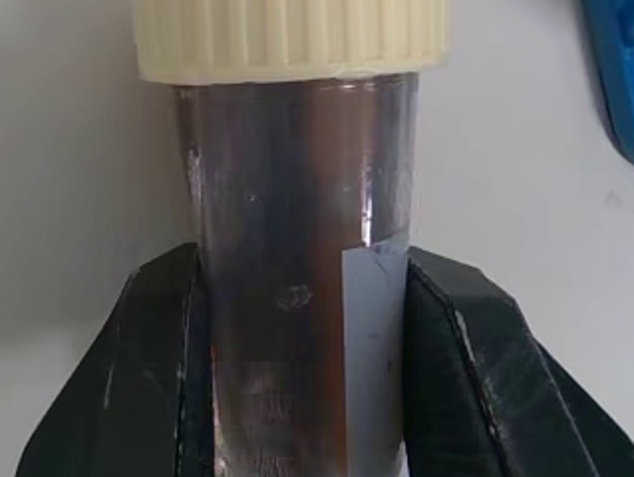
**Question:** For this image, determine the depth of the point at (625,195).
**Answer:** 14.1 cm

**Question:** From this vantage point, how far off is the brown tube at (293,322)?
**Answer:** 8.3 cm

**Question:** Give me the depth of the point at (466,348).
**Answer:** 7.6 cm

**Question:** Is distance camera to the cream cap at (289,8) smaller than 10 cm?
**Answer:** Yes

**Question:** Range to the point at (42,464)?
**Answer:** 6.3 cm

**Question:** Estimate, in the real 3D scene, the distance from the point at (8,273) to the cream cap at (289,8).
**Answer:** 5.2 cm

